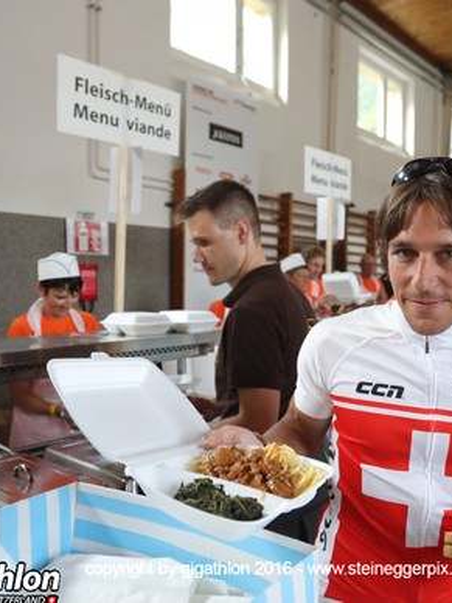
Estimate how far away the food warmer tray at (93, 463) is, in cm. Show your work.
Opposite edges: (47, 446), (132, 482)
Real span ≈ 24.1 cm
Span in the image = √((132 − 47)² + (482 − 446)²) = 92 px
Focal length ≈ 570 px
Distance = focal length × real span / span in the image = 570 × 24.1 / 92 = 149.3 cm
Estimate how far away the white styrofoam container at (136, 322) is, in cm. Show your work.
Opposite edges: (101, 324), (172, 324)
Real span ≈ 22.7 cm
Span in the image = 172 − 101 = 71 px
Distance = focal length × real span / span in the image = 570 × 22.7 / 71 = 182.2 cm
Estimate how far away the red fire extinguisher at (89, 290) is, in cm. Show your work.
Opposite edges: (89, 262), (88, 311)
Real span ≈ 37.0 cm
Span in the image = √((89 − 88)² + (311 − 262)²) = 49 px
Distance = focal length × real span / span in the image = 570 × 37.0 / 49 = 430.4 cm
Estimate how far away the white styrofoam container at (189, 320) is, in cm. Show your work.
Opposite edges: (159, 312), (217, 328)
Real span ≈ 20.5 cm
Span in the image = √((217 − 159)² + (328 − 312)²) = 60 px
Distance = focal length × real span / span in the image = 570 × 20.5 / 60 = 194.8 cm
